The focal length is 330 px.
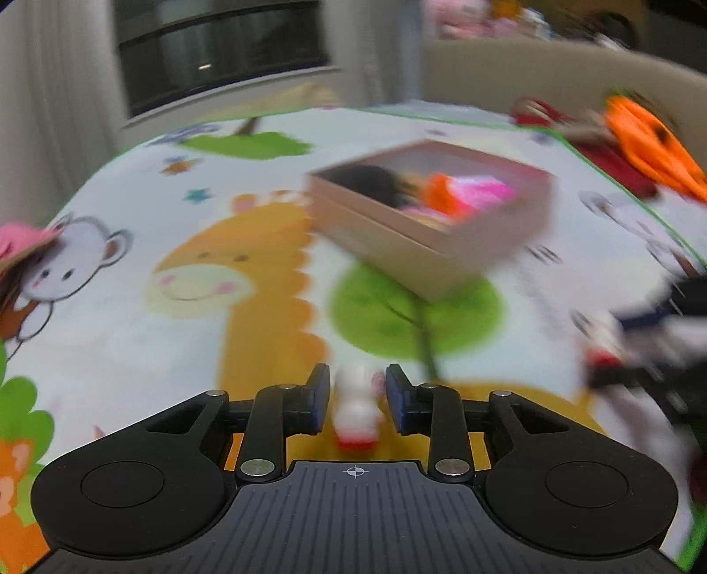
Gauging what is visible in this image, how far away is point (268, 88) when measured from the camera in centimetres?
177.6

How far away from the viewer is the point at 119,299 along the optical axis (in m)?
0.300

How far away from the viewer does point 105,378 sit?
0.218 m

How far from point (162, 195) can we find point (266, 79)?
5.774ft

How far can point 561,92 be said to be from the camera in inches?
32.28

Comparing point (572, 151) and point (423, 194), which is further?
point (572, 151)

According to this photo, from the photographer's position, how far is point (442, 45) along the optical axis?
1172 millimetres

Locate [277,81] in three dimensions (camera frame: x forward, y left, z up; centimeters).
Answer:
(177.5, 49.6, 134.9)

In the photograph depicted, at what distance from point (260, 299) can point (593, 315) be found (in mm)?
278

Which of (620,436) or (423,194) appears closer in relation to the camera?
(620,436)

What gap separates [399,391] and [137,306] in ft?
0.993

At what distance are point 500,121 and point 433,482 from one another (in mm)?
1096

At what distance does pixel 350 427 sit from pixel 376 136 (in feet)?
2.179

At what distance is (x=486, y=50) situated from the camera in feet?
3.277

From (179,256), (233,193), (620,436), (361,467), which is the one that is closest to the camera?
(361,467)

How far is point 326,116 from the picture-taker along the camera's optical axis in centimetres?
74.0

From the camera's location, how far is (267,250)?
1.134 feet

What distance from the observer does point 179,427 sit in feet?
0.253

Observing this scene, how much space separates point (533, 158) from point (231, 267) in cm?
54.0

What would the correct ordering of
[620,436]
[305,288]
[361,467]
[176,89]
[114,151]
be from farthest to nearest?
[176,89], [114,151], [305,288], [620,436], [361,467]

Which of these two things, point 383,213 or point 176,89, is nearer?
point 383,213

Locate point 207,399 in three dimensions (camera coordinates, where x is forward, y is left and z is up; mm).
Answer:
(88, 44, -32)

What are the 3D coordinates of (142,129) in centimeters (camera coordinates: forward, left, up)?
(147.9, 125.0, 95.1)
